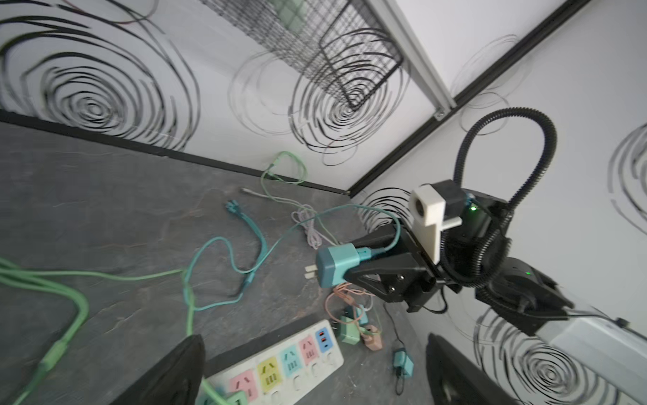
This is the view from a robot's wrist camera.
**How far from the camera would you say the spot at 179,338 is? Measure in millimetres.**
307 millimetres.

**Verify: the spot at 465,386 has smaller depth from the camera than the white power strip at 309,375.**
yes

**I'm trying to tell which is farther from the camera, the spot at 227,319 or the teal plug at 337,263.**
The spot at 227,319 is the more distant one.

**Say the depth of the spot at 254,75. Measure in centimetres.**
Around 45.7 centimetres.

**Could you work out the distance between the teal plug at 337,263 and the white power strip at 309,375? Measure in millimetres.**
About 230 millimetres.

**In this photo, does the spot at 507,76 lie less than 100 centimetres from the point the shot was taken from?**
yes

